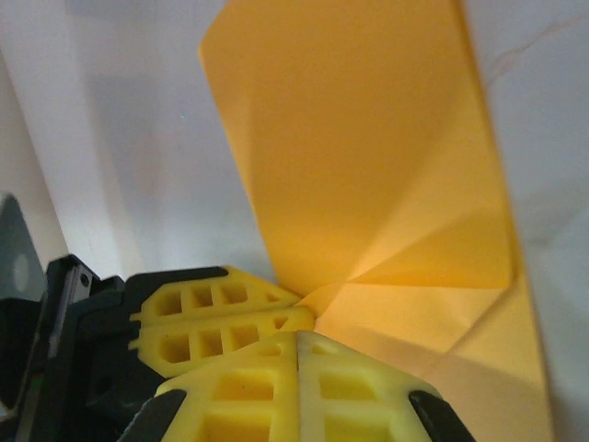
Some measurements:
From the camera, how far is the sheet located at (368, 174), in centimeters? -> ~10.9cm.
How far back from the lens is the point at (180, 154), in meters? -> ~0.199m.
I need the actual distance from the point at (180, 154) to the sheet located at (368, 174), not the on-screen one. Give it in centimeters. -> ~12.6cm.
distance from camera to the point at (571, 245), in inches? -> ~3.0in.
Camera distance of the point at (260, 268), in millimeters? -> ~169mm.
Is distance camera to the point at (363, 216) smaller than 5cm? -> No.
